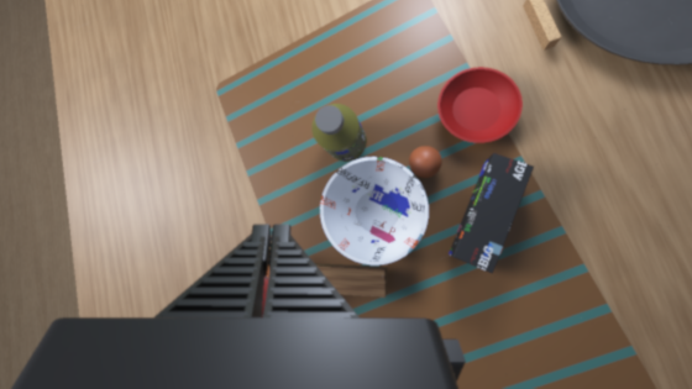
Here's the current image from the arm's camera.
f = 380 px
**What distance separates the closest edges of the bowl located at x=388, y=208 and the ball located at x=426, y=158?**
1.5 cm.

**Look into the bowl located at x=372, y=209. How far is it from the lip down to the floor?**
5.7 cm.

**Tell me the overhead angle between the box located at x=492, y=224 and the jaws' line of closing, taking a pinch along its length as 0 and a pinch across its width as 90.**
67 deg.

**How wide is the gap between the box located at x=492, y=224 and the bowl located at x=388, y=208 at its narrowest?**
3.8 cm.

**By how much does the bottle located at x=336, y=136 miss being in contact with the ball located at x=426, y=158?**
6.1 cm.

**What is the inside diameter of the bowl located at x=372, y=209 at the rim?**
11.9 cm.

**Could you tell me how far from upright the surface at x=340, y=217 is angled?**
34 deg.

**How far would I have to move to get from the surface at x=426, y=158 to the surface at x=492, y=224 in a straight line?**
10.3 cm.

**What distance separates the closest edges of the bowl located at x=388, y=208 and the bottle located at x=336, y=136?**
1.4 cm.

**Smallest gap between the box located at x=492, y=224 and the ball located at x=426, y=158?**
4.7 cm.

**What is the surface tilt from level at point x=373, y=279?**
0 deg.

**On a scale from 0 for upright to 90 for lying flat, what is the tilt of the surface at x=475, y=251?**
90 deg.

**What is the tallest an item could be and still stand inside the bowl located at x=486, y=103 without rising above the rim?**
2.0 cm.

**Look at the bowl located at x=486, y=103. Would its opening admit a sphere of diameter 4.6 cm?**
Yes.

